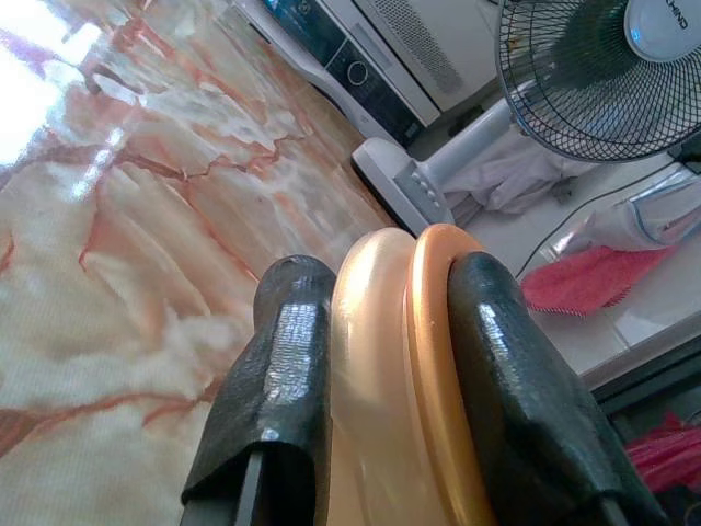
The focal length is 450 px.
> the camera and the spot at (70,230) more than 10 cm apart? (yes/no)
Yes.
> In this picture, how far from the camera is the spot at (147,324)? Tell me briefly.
The depth is 18.3 cm.
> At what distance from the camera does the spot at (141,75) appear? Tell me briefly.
Around 30.7 cm.
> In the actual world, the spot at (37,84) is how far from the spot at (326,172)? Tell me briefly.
roughly 31.9 cm
